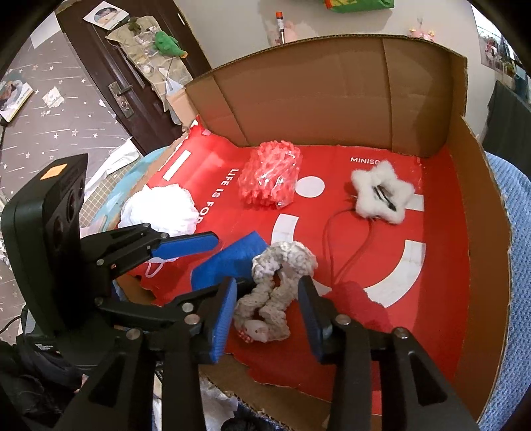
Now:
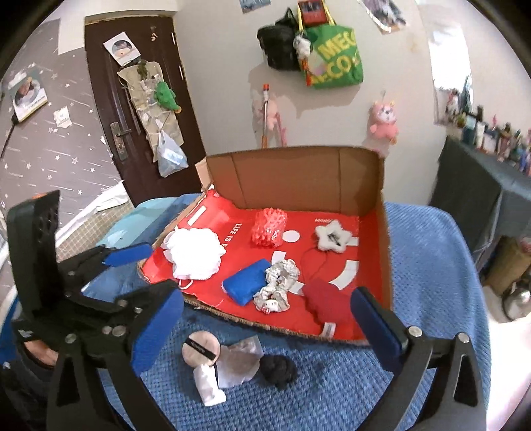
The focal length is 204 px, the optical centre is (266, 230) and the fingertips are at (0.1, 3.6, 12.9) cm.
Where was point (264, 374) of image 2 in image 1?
out of view
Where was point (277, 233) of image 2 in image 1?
[282, 183]
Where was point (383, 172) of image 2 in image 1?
[464, 82]
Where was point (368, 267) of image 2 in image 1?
[442, 258]
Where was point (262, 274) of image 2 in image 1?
[248, 264]
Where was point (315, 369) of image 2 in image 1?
out of view
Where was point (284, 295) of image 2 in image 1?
[280, 314]
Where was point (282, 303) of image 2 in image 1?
[275, 329]
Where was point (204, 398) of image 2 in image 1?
out of view
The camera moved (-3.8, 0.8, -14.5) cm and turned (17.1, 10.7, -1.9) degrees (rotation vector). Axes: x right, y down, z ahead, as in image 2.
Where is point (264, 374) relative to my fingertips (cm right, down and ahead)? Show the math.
Same point in image 1: out of view, so can't triangulate
Estimated depth ≈ 16.7 cm
Right of the camera ≈ -0.2 cm
Down from the camera ≈ 14.4 cm
From the fingertips = (right, down, depth) − fingertips = (-0.2, 14.4, 16.7) − (0.1, 3.6, 12.9) = (-0.3, 10.8, 3.8) cm
Is that point where the fingertips would close? no
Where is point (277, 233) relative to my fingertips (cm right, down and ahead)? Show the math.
Same point in image 1: (282, 183)
Lens distortion: small
With the camera's turn undone = (282, 183) rotated by (-17.1, -10.7, 1.9) degrees = (244, 245)
Shift in x = 244 − 277 = -33 px
Pixels from centre = 244 − 266 = -22 px
Depth = (focal length × move right − pixels from centre × move ahead) / shift = (204 × (-3.8) − (-22) × (-14.5)) / (-33) = (-775.2 − 319) / (-33) = -1094.2 / (-33) = 33.2 cm
Right of the camera = (x − centre x) × depth / focal length = (277 − 266) × 33.2 / 204 = 1.8 cm
Down from the camera = (y − centre y) × depth / focal length = (233 − 230) × 33.2 / 204 = 0.5 cm
From the fingertips = (right, down, depth) − fingertips = (1.8, 0.5, 33.2) − (0.1, 3.6, 12.9) = (1.7, -3.1, 20.3) cm
Is that point where the fingertips would close? no
